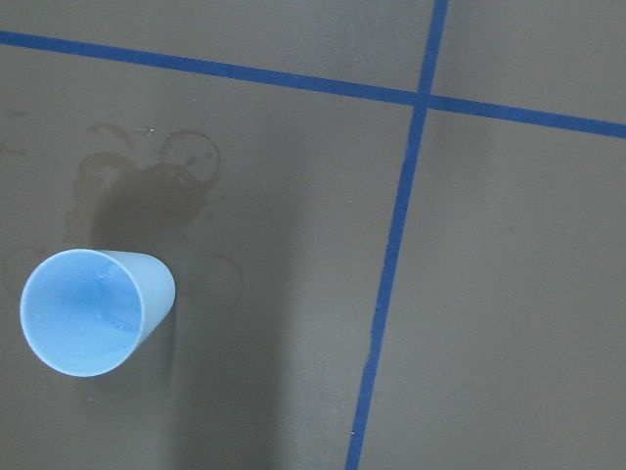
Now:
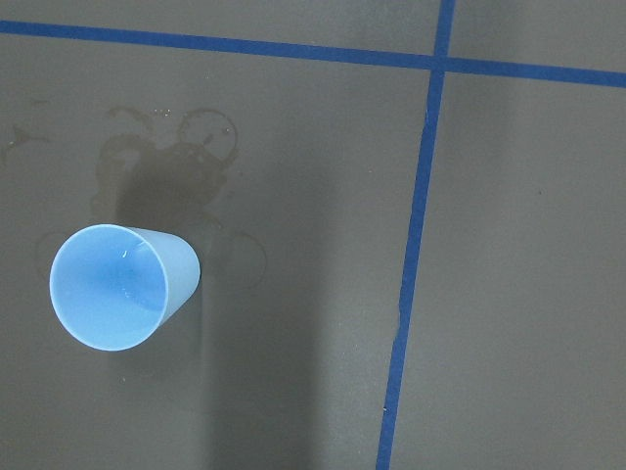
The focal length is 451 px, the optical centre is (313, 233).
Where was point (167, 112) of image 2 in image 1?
[150, 131]
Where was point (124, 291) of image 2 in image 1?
[97, 310]
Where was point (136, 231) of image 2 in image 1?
[113, 255]
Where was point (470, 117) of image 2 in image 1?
[449, 154]
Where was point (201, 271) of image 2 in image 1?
[176, 293]
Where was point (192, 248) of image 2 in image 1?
[168, 269]
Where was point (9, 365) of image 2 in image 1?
out of view
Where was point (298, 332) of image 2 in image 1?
[272, 356]
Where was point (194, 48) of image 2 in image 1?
[179, 69]
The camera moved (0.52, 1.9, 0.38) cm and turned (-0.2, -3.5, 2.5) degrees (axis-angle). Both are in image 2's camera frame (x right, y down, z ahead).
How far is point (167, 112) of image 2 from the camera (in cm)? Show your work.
Same point in image 1: (150, 131)
Lens distortion: small
Without the rotation = (150, 131) rotated by (0.2, 3.5, -2.5) degrees = (176, 138)
Disparity in y = 138 − 112 = 26 px
Pixels from centre = 138 − 233 = -95 px
Depth = (focal length × move down − pixels from centre × move ahead) / disparity = (451 × 1.9 − (-95) × 0.38) / 26 = (856.9 − (-36.1)) / 26 = 893 / 26 = 34.3 cm
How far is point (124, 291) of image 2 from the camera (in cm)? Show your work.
Same point in image 1: (97, 310)
Lens distortion: small
Without the rotation = (97, 310) rotated by (0.2, 3.5, -2.5) degrees = (133, 315)
Disparity in y = 315 − 291 = 24 px
Pixels from centre = 315 − 233 = 82 px
Depth = (focal length × move down − pixels from centre × move ahead) / disparity = (451 × 1.9 − 82 × 0.38) / 24 = (856.9 − 31.16) / 24 = 825.74 / 24 = 34.4 cm
